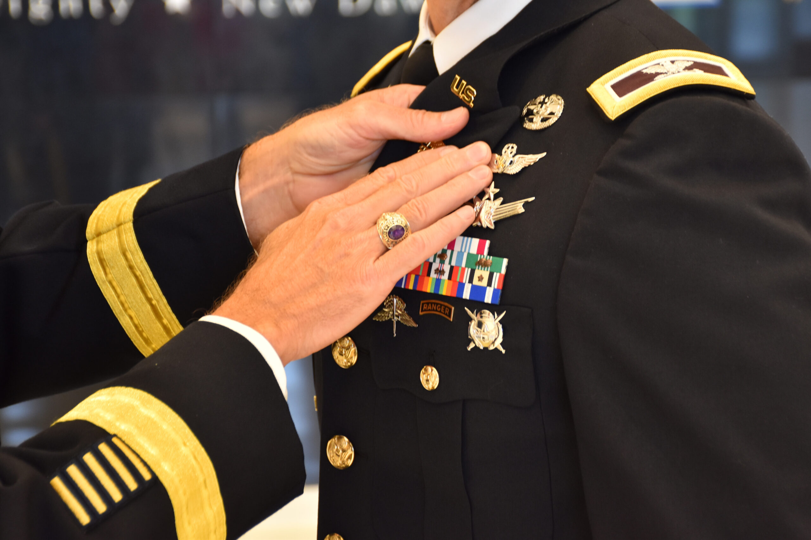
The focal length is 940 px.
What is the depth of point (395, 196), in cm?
62.2
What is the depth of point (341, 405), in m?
0.667
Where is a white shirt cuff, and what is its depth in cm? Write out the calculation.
Location: (255, 343)
Endpoints: (205, 315), (286, 377)
Size in pixels = sqrt((286 - 205)^2 + (377 - 315)^2) = 102 px
True size: about 6.6 cm
Distance = focal length * true size / size in pixels = 940 * 6.6 / 102 = 60.8 cm
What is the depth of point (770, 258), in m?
0.517
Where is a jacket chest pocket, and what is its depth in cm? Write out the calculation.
Location: (455, 354)
Endpoints: (359, 344), (531, 359)
Size in pixels = sqrt((531 - 359)^2 + (359 - 344)^2) = 173 px
True size: about 11.0 cm
Distance = focal length * true size / size in pixels = 940 * 11.0 / 173 = 59.8 cm
